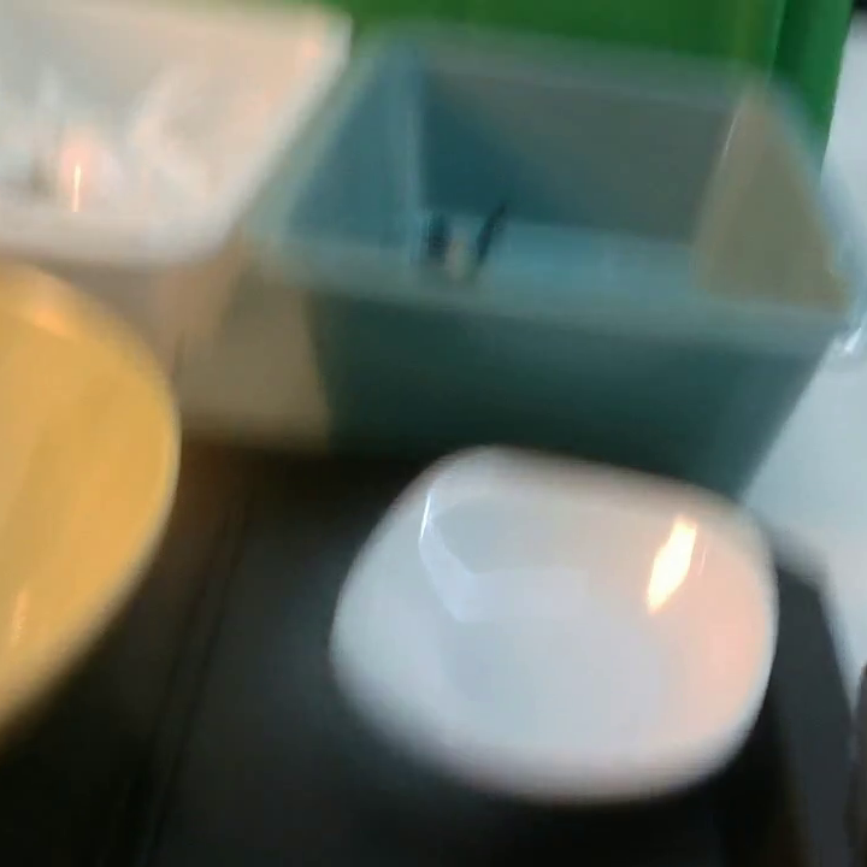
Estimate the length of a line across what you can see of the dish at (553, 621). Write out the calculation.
Physical size ≈ 13.0 cm
Opposite edges: (343, 585), (768, 676)
Apparent size = √((768 − 343)² + (676 − 585)²) = 435 px
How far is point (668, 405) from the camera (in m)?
0.39
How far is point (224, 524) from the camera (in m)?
0.40
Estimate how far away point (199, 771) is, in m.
0.31
